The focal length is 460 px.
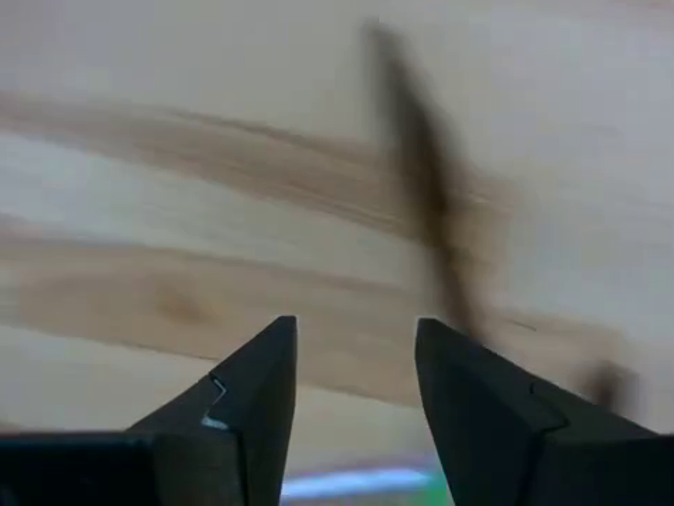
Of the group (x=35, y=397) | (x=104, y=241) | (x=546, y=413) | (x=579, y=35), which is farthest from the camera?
(x=35, y=397)

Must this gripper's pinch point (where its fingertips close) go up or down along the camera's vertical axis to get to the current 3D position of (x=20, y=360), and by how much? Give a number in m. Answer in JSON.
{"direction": "down", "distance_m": 0.024}

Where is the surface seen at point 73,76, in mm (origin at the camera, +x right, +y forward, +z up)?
(-86, 144, 58)

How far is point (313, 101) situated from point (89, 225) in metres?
0.092

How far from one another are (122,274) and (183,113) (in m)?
0.064

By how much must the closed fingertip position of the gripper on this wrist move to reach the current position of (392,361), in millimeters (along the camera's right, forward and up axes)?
(15, 57, -20)

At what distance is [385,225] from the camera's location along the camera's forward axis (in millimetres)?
152

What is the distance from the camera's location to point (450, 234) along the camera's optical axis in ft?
0.498

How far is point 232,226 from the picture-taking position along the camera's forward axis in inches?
6.13

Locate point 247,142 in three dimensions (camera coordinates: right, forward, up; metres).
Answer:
(-0.029, 0.147, 0.036)

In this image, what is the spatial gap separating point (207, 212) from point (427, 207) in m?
0.074

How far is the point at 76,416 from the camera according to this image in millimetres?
185

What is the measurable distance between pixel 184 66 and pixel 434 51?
0.252 feet

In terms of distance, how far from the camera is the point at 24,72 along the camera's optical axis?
0.144 metres

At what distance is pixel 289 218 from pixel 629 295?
4.57 inches

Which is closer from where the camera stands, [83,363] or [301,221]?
[301,221]

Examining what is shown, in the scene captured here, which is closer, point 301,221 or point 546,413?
point 546,413

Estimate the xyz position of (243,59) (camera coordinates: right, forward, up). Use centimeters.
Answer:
(-2.9, 13.9, 6.0)

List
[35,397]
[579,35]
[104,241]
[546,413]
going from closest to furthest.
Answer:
[546,413]
[579,35]
[104,241]
[35,397]

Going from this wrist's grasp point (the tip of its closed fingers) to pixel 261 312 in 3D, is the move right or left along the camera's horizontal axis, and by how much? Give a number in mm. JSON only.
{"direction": "left", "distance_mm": 32}

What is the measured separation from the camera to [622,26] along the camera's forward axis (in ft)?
0.430

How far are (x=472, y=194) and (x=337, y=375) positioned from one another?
8.1cm

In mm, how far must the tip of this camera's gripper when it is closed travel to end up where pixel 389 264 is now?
51

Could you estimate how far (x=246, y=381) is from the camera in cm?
7.1

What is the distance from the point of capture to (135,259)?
162mm

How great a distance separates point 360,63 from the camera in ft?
0.452

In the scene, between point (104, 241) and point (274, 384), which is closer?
point (274, 384)
